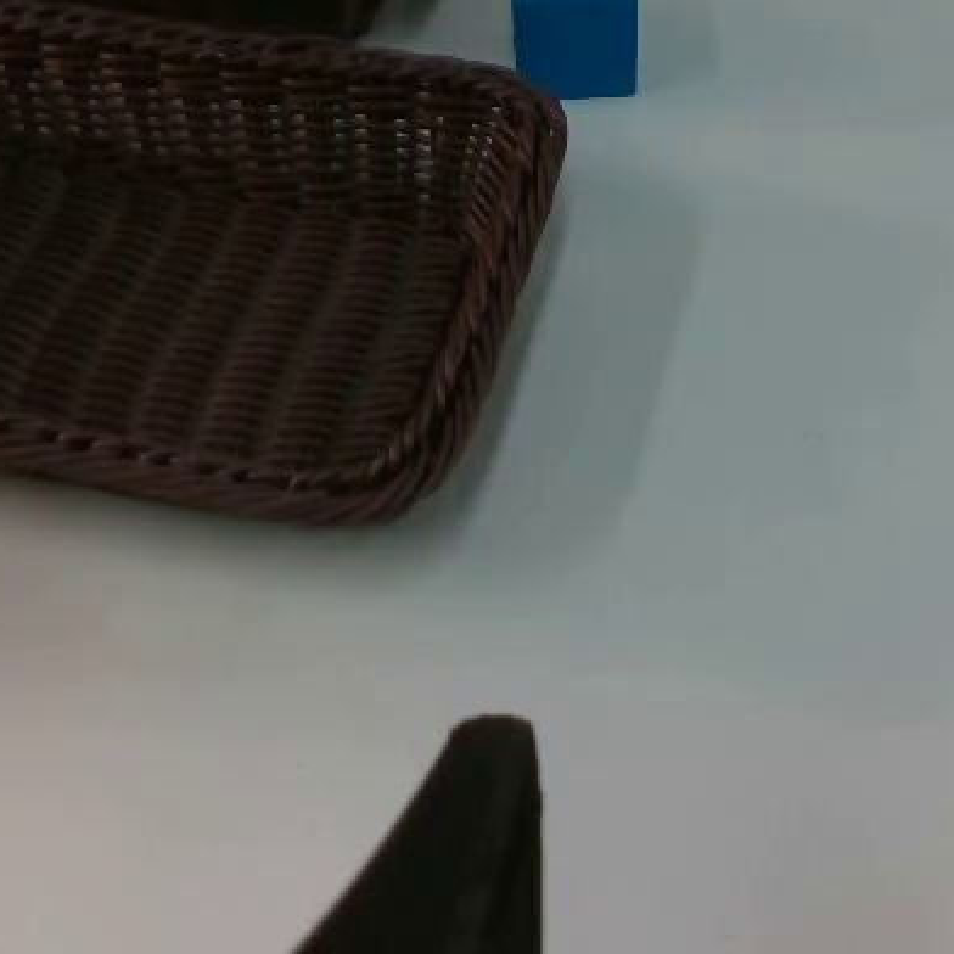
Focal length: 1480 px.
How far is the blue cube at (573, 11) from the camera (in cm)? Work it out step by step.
Real size ~ 4.7 cm
Opposite edges: (514, 14), (636, 8)
Size in pixels = sqrt((636 - 514)**2 + (14 - 8)**2) = 122 px
Depth = focal length * real size / size in pixels = 1480 * 4.7 / 122 = 57.0 cm
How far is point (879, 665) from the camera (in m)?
0.436
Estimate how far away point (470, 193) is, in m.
0.524
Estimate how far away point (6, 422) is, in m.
0.423
